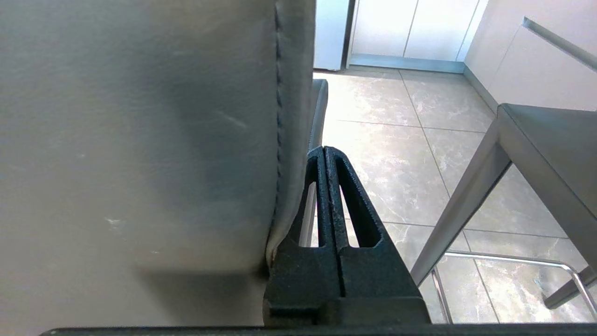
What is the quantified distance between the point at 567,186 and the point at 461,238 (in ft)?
2.212

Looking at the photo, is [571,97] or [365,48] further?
[365,48]

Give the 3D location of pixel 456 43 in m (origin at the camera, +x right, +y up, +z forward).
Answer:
(0.918, 0.723, 1.741)

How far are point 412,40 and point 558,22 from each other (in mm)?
691

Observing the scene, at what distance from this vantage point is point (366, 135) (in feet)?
4.484

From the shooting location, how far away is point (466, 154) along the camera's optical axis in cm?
131.0

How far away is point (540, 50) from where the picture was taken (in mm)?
1323

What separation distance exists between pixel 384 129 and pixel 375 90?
0.367m

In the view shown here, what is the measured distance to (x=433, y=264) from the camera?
73.0cm

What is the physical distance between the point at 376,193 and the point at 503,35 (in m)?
1.177

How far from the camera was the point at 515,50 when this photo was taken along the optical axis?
1461mm

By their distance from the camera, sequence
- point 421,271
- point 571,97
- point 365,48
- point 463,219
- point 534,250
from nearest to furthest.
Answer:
point 463,219
point 421,271
point 534,250
point 571,97
point 365,48

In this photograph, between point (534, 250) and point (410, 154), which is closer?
point (534, 250)

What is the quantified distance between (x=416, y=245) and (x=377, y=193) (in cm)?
23.3

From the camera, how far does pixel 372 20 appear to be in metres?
1.733

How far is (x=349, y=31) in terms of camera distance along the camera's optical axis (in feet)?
5.654

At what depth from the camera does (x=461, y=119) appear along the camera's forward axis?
151.2 cm

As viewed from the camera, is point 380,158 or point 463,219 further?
point 380,158

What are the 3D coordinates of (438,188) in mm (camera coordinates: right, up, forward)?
(531, -79, 1142)

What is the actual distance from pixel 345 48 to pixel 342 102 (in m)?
0.436

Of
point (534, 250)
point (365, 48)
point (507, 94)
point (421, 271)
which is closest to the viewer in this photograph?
point (421, 271)

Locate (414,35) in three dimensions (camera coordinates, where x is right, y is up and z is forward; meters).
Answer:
(0.681, 0.775, 1.757)

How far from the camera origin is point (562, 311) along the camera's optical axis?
816 mm
